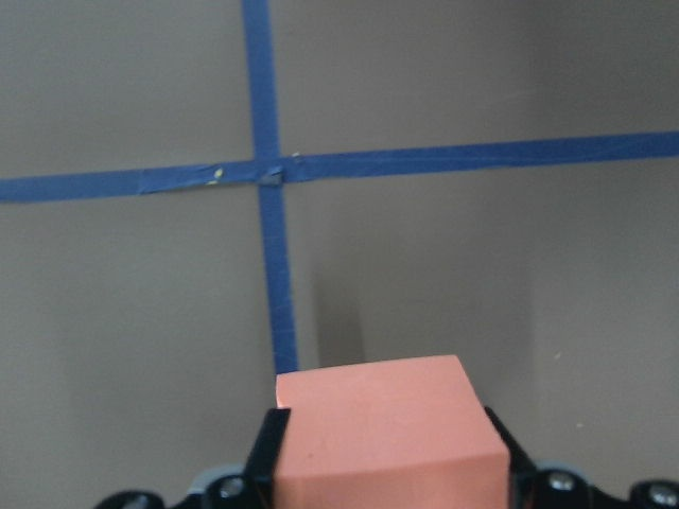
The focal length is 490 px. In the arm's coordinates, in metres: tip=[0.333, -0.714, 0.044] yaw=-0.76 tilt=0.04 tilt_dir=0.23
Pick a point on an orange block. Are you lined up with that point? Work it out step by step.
Orange block: pixel (389, 434)
Spot straight below the gripper: (378, 433)
Error right in the image ≈ 0.000 m
Error up in the image ≈ 0.011 m
Image right, in the arm's axes = (cos(yaw), sin(yaw)) = (cos(-0.76), sin(-0.76)) = (0.725, -0.689)
Image up, in the arm's axes = (-sin(yaw), cos(yaw)) = (0.689, 0.725)
Move = error right × image right + error up × image up = 0.000 × (0.725, -0.689) + 0.011 × (0.689, 0.725) = (0.008, 0.008) m
New position = tip + move = (0.333, -0.714) + (0.008, 0.008) = (0.341, -0.706) m
Length of the move = √(0.008² + 0.008²) = 0.011 m
Lined up (within 0.02 m)? 0.011 < 0.02, so yes
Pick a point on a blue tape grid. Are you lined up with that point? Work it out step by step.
Blue tape grid: pixel (270, 170)
Spot straight below the gripper: (378, 433)
Error right in the image ≈ -0.037 m
Error up in the image ≈ 0.090 m
Image right, in the arm's axes = (cos(yaw), sin(yaw)) = (cos(-0.76), sin(-0.76)) = (0.725, -0.689)
Image up, in the arm's axes = (-sin(yaw), cos(yaw)) = (0.689, 0.725)
Move = error right × image right + error up × image up = -0.037 × (0.725, -0.689) + 0.090 × (0.689, 0.725) = (0.035, 0.091) m
New position = tip + move = (0.333, -0.714) + (0.035, 0.091) = (0.368, -0.623) m
Length of the move = √(0.035² + 0.091²) = 0.097 m
Lined up (within 0.02 m)? 0.097 ≥ 0.02, so no
